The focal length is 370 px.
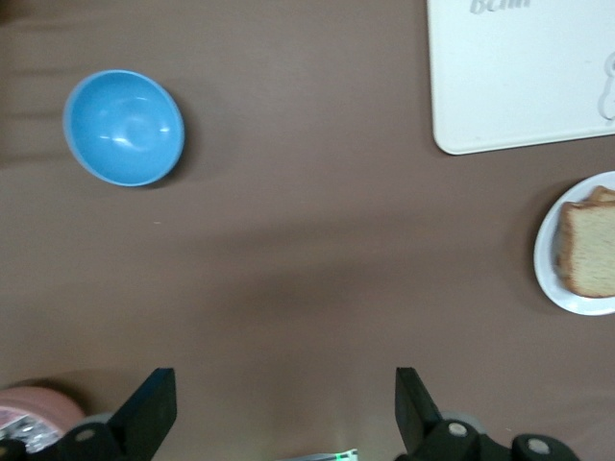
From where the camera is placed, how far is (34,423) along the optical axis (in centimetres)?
52.1

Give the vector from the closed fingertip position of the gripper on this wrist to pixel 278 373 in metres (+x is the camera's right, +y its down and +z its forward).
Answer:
(-0.041, 0.159, 0.428)

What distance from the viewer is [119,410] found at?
0.117 meters

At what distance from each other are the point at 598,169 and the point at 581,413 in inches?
16.90

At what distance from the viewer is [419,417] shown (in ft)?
0.374

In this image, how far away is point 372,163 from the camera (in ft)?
1.723

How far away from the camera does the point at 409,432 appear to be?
0.126 meters

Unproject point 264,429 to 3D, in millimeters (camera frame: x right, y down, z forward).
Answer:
(-76, 325, 616)

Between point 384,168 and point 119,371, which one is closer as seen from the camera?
point 384,168

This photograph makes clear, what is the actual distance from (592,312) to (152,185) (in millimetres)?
691

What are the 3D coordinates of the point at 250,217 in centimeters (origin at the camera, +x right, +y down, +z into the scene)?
(-8.6, -2.4, 53.1)

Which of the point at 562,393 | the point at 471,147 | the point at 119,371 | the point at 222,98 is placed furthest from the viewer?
the point at 562,393

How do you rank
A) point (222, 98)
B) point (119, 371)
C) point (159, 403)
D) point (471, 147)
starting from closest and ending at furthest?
point (159, 403)
point (222, 98)
point (471, 147)
point (119, 371)

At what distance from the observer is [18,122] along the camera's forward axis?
0.482 meters

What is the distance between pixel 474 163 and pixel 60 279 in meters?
0.622

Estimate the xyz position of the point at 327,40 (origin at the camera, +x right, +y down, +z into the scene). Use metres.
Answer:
(0.022, -0.254, 0.484)

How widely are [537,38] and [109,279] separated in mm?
687

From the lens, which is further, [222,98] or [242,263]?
[242,263]

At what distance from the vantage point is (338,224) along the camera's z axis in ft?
1.779

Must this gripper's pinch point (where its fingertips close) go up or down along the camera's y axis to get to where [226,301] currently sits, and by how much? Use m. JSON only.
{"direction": "down", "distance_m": 0.037}

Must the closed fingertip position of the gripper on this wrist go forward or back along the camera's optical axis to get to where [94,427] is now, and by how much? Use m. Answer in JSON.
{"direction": "back", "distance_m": 0.056}

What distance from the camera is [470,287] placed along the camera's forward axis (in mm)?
580

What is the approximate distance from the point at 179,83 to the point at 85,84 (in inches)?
4.28

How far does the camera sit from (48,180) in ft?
1.643

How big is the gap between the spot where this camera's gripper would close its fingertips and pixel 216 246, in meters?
0.396

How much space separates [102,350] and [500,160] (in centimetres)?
65.7

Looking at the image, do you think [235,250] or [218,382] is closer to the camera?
[235,250]
